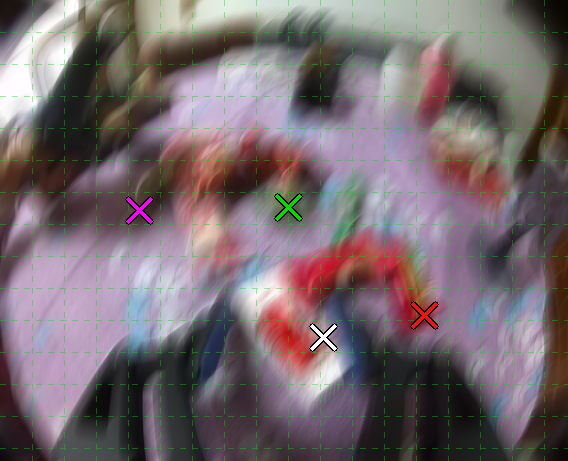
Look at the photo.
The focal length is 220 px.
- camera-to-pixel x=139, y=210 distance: 17.1 cm
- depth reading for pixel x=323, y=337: 10.5 cm
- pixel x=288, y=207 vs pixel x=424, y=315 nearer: pixel x=424, y=315
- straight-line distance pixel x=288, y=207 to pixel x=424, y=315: 11.4 cm
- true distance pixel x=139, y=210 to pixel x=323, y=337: 18.5 cm
